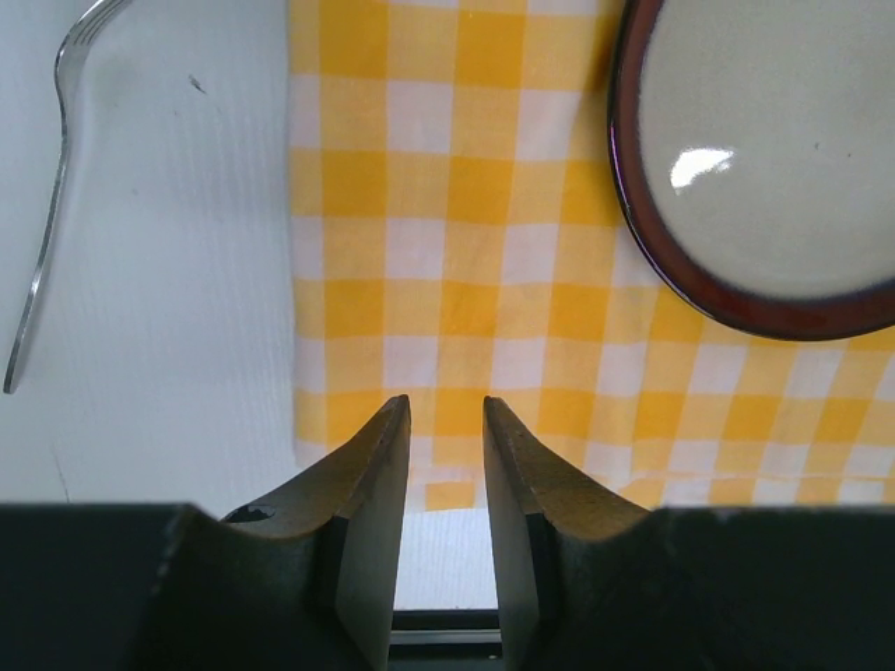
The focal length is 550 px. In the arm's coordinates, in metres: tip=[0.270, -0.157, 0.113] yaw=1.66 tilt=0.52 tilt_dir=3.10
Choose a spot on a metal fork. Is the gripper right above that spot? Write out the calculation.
Metal fork: at (88, 27)
Where the gripper would land: (430, 304)
Error right in the image ~ -0.119 m
Error up in the image ~ 0.105 m
Image right, in the arm's axes = (cos(yaw), sin(yaw)) = (cos(1.66), sin(1.66)) = (-0.089, 0.996)
Image up, in the arm's axes = (-sin(yaw), cos(yaw)) = (-0.996, -0.089)
Move = error right * image right + error up * image up = -0.119 * (-0.089, 0.996) + 0.105 * (-0.996, -0.089) = (-0.094, -0.128) m
Goal = tip + move = (0.270, -0.157) + (-0.094, -0.128) = (0.176, -0.285) m
Distance to move = sqrt((-0.094)**2 + (-0.128)**2) = 0.159 m
Lined up (within 0.02 m)? 0.159 >= 0.02, so no
